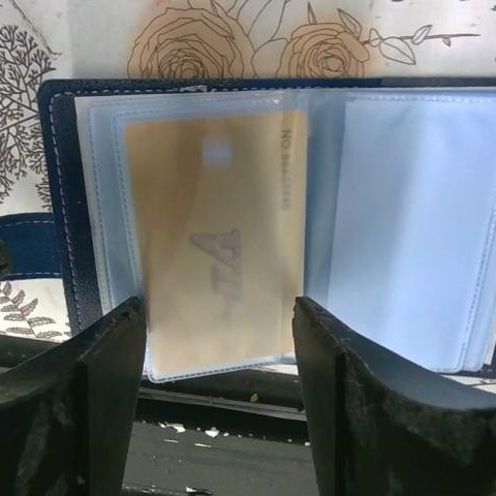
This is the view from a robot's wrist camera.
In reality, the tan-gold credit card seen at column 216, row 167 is 52 millimetres wide.
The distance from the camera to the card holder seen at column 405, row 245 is 145 millimetres.
